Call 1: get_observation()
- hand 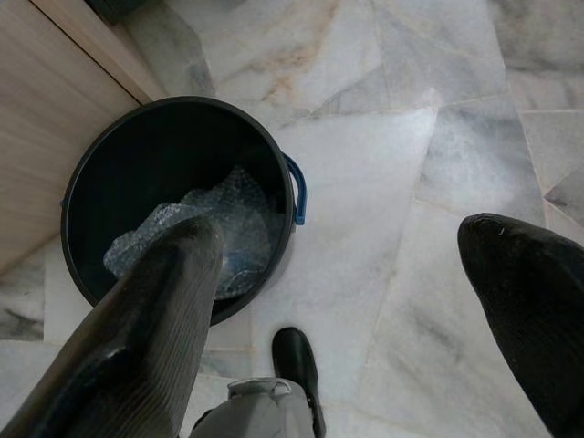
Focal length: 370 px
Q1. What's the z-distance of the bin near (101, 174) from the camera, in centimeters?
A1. 50.2

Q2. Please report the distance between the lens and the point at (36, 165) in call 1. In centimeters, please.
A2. 51.5

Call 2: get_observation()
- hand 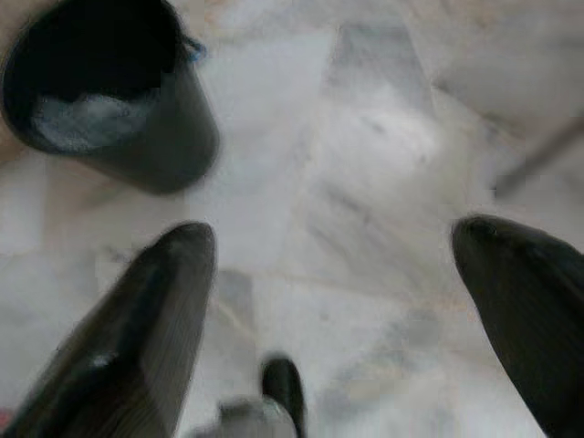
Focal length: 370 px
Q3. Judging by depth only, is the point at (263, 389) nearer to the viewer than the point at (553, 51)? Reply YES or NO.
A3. YES

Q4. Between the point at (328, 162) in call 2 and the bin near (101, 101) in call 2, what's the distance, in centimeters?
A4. 46.9

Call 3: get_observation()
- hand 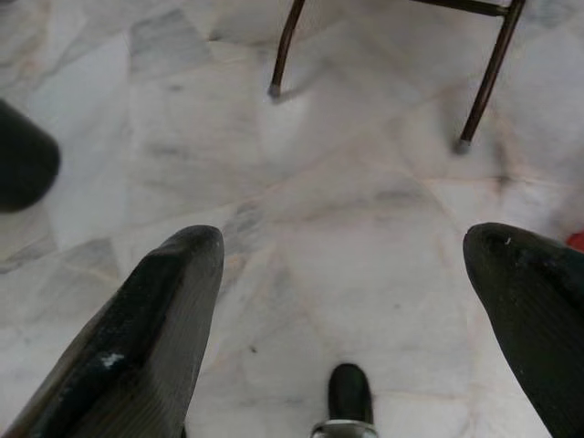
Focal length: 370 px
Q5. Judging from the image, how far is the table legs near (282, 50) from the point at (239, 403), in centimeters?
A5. 71.4

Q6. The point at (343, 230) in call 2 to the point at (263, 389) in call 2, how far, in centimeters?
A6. 31.9

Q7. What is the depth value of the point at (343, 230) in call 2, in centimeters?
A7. 71.8

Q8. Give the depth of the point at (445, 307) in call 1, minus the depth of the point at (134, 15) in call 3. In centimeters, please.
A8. -34.3

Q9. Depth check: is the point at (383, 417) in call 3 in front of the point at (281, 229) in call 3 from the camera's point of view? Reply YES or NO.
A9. YES

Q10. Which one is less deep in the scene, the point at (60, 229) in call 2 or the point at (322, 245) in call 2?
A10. point at (322, 245) in call 2

